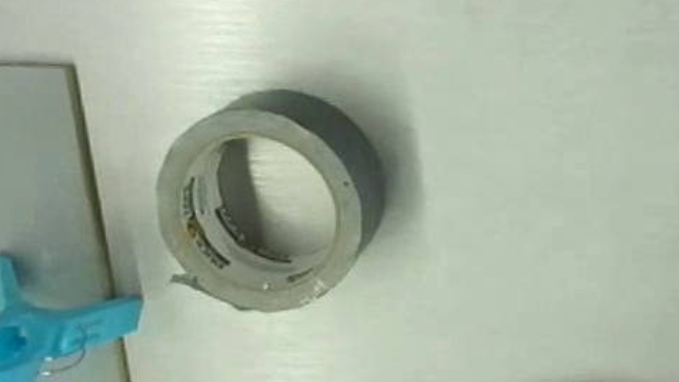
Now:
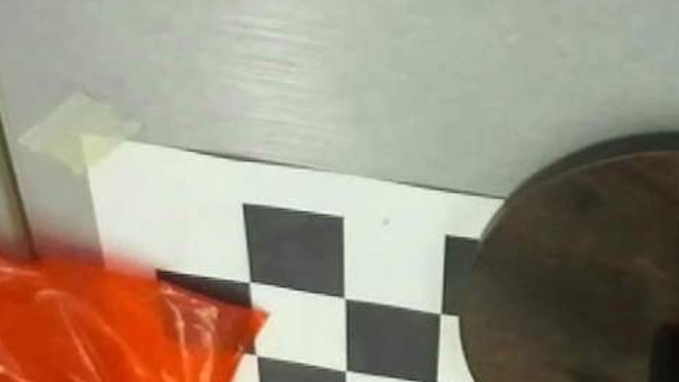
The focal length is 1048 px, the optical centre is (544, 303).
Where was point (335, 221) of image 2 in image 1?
out of view
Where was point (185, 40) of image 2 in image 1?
[263, 372]
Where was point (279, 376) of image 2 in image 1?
out of view
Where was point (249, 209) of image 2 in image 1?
out of view
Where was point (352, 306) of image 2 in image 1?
out of view
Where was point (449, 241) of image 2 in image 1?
out of view
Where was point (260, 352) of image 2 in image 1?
out of view
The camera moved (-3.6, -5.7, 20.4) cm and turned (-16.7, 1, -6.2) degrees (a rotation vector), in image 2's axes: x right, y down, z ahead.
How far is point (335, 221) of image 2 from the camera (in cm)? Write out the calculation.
Same point in image 1: out of view, so can't triangulate
Depth by eye: about 41.3 cm
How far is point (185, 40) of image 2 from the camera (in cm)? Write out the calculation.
Same point in image 1: (263, 372)
Lens distortion: small
Corrected for the turn = (263, 372) rotated by (16.7, -1, 6.2) degrees = (246, 29)
Shift in x = 246 - 185 = 61 px
Pixels from centre = 246 - 544 = -298 px
Depth = (focal length * move right - pixels from centre * move ahead) / shift = (1048 * (-3.6) - (-298) * 20.4) / 61 = (-3772.8 - (-6079.2)) / 61 = 2306.4 / 61 = 37.8 cm
